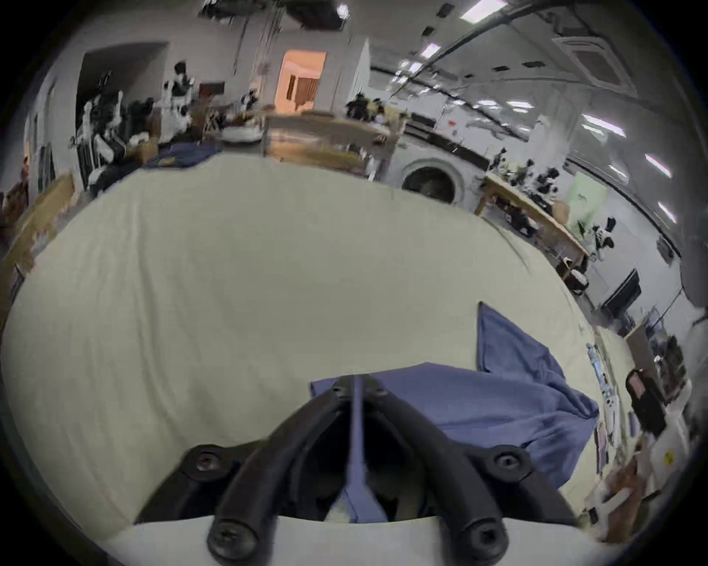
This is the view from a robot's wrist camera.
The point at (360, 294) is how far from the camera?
31.2 cm

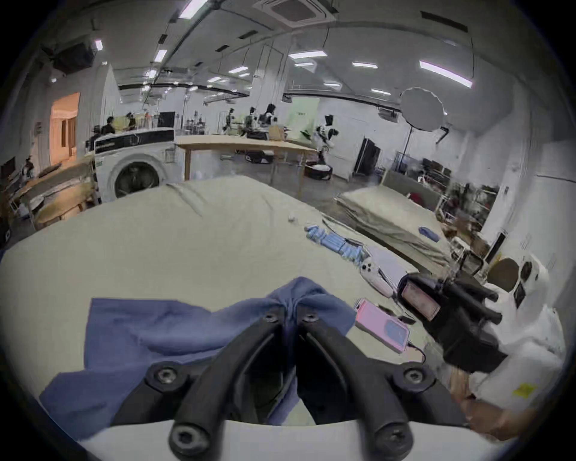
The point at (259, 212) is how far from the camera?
64.5 cm

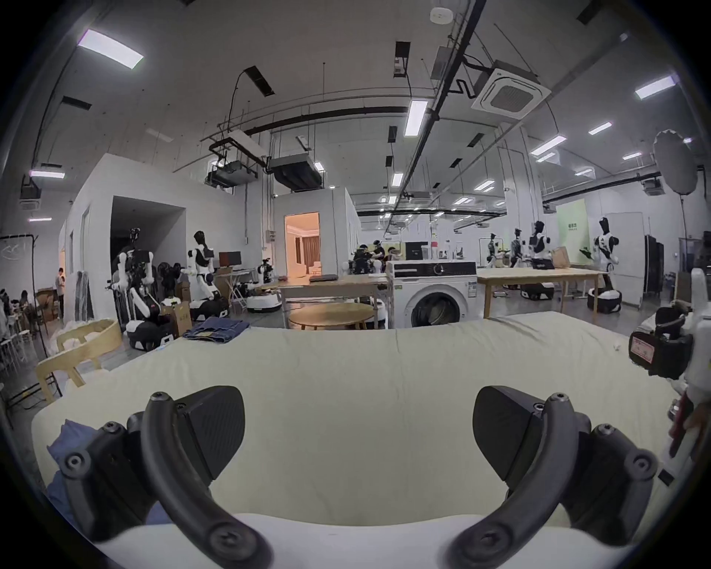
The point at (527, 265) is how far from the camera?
405.9 cm

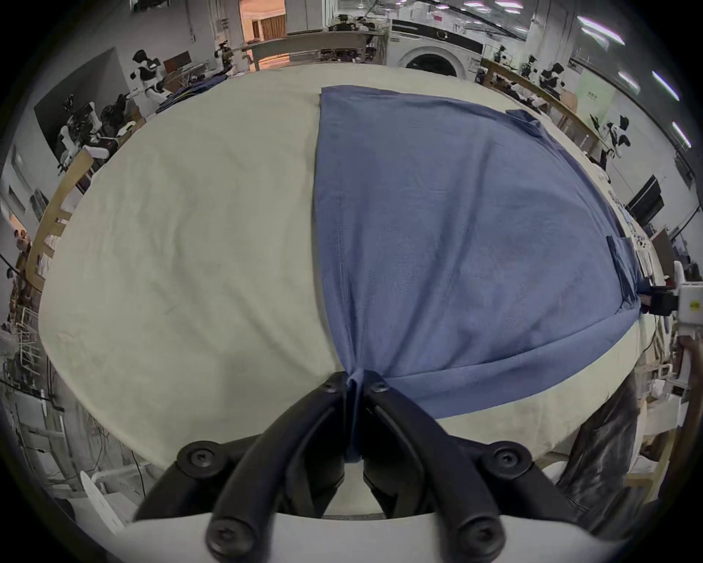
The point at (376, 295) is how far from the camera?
15.9 cm

